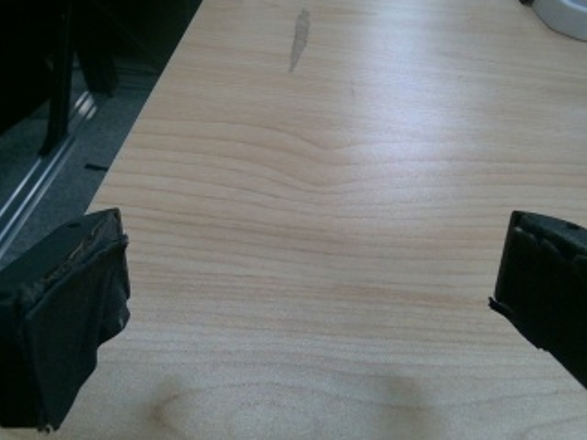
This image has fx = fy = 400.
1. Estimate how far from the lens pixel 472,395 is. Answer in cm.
11.3 centimeters
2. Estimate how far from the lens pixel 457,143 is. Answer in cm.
18.9 centimeters
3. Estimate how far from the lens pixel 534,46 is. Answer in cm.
26.6 centimeters
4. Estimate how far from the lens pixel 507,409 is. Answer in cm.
11.1 centimeters
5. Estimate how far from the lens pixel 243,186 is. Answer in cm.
15.7 centimeters
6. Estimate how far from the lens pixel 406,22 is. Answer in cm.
27.4 centimeters
